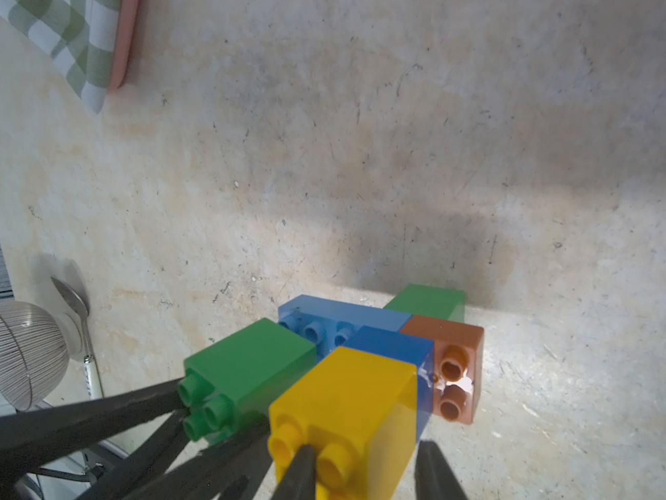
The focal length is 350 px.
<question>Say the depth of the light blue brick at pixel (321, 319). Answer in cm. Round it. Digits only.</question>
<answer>14</answer>
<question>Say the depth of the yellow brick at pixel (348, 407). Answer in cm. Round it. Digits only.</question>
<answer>9</answer>
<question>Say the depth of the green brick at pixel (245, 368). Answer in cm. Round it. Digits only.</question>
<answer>12</answer>
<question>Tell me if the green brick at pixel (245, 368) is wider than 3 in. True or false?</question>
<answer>False</answer>
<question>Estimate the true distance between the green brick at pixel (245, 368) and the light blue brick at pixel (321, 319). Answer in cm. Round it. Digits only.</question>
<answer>4</answer>
